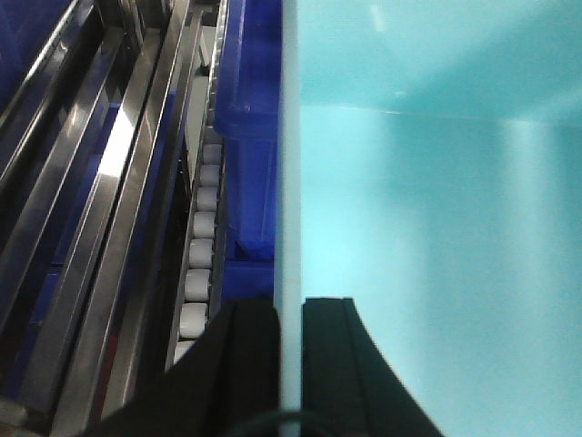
For the point at <61, 78> and the blue bin at <436, 228>, which is farther from the camera? Format: JSON Answer: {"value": "point at <61, 78>"}
I'd like the distance from the camera to the point at <364, 182>. Measure in centimetres. Format: JSON Answer: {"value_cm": 22.1}
Camera distance of the point at <416, 350>? Measure in centimetres. Format: JSON Answer: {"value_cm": 20.5}
Report the point-to-point distance between the blue bin at <436, 228> and the point at <339, 182>. Measure in centimetres. Format: JSON Answer: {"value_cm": 5.1}
What depth would a depth sensor at the camera report for the point at <339, 182>? Measure in centimetres. Format: JSON Answer: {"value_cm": 22.4}
how far apart the point at <487, 228> and the point at <416, 350>
Measure in centimetres. Format: JSON Answer: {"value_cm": 6.8}
How far away from the viewer does the point at <253, 125> sit? Measure in centimetres. Format: JSON Answer: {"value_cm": 26.7}
I want to know how far the point at <347, 243> is from the camera. Measure in centimetres. Format: JSON Answer: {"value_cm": 21.4}
